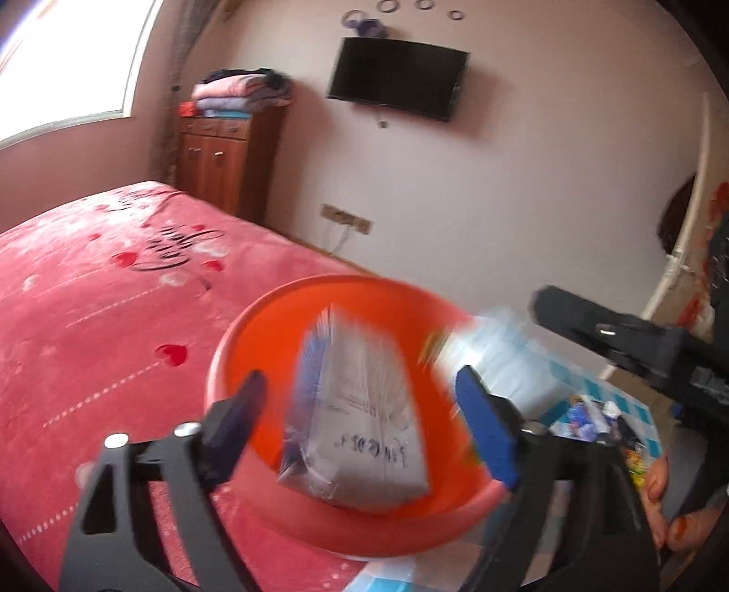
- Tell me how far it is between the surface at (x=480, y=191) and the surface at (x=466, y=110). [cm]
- They're about 43.8 centimeters apart.
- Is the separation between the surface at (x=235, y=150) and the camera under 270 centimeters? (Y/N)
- Y
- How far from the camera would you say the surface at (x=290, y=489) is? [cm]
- Depth: 9.4 centimeters.
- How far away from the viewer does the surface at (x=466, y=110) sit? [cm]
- 111.2 centimeters.
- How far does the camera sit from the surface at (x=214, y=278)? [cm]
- Looks like 57.4 centimeters.
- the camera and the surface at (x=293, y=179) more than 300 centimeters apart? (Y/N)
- N
